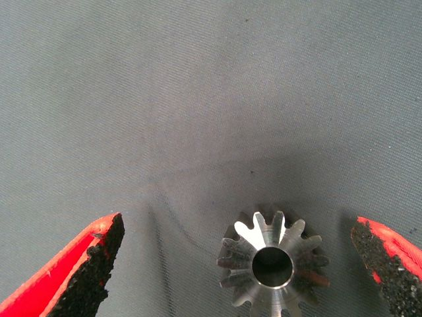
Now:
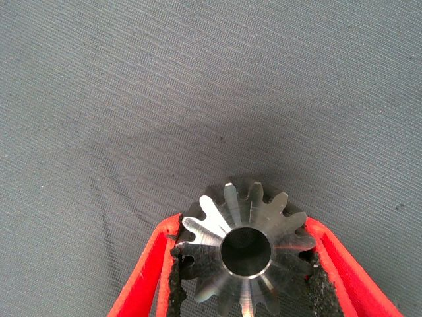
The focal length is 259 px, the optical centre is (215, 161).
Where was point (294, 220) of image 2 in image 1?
[310, 242]
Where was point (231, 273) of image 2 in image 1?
[260, 283]
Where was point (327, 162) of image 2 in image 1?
[343, 191]
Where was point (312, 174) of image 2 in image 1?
[330, 201]
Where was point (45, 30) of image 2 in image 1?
[115, 92]
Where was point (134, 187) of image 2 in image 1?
[181, 212]
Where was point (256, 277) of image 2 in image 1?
[281, 287]
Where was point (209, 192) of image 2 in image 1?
[242, 218]
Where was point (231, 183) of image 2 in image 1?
[258, 212]
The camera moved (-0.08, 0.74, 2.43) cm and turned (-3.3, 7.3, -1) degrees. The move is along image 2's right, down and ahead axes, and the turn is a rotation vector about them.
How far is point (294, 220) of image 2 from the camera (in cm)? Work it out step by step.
In image 1: (310, 242)
Lens distortion: small
With the camera's turn undone = (310, 242) rotated by (3.3, -7.3, 1) degrees = (272, 225)
Disparity in x = 272 - 294 = -22 px
Pixels from centre = 272 - 215 = 57 px
Depth = (focal length * move right - pixels from centre * move ahead) / disparity = (259 * (-0.08) - 57 * 2.43) / (-22) = (-20.72 - 138.51) / (-22) = -159.23 / (-22) = 7.2 cm
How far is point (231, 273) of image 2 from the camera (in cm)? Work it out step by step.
In image 1: (260, 283)
Lens distortion: small
With the camera's turn undone = (260, 283) rotated by (3.3, -7.3, 1) degrees = (224, 264)
Disparity in y = 264 - 273 = -9 px, too small to triangulate
Estimated depth: about 7.5 cm
